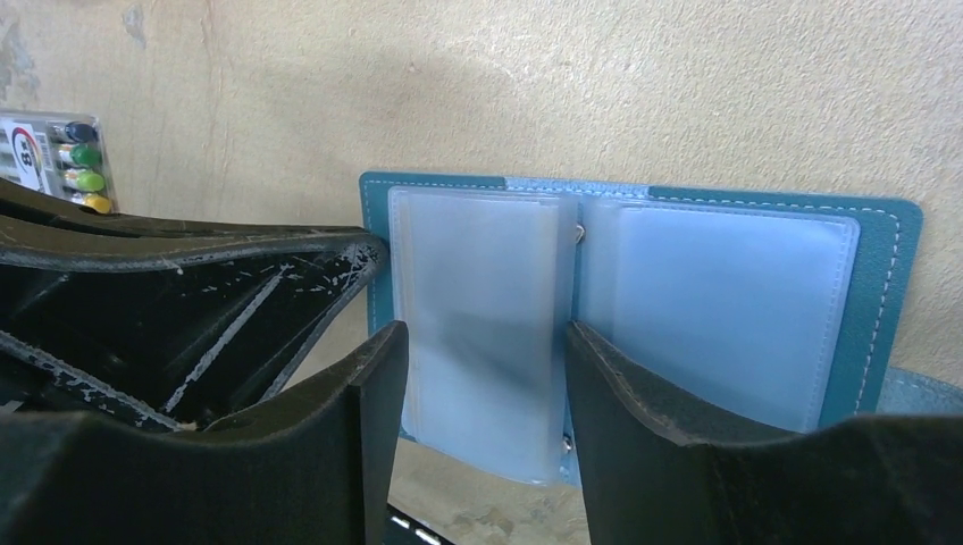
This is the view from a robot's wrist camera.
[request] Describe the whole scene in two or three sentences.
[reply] A gripper's two dark fingers reach over an open blue binder-like item with stitched edges, clear sleeves and metal rings, lying on a textured beige surface. A worn black object juts in from the left, above the gripper. Behind it, at the left edge, is a clear pack of colored crayons or markers.
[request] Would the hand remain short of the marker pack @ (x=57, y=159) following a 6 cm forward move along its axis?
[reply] yes
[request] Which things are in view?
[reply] An open blue binder with clear sleeves, a pack of coloring sticks, a scuffed black object, part of a dark item with white marks at the bottom, and two dark gripper fingers.
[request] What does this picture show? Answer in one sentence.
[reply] It shows a gripper's dark fingers above an open blue ring binder or album with clear sleeves on a beige surface, with a scuffed black object and a pack of coloring sticks to the left.
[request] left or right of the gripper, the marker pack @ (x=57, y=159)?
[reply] left
